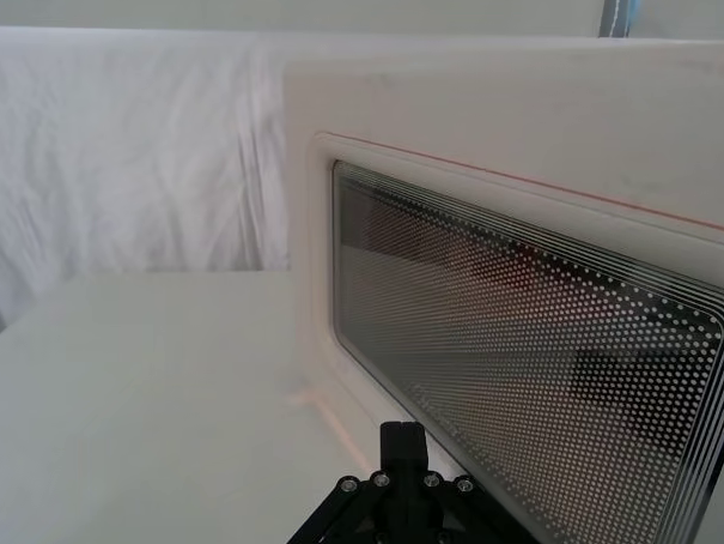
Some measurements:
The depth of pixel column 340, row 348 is 0.32 metres.
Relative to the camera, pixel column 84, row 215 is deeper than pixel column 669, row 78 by 0.55 metres.
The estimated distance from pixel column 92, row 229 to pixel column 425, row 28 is 0.64 metres.
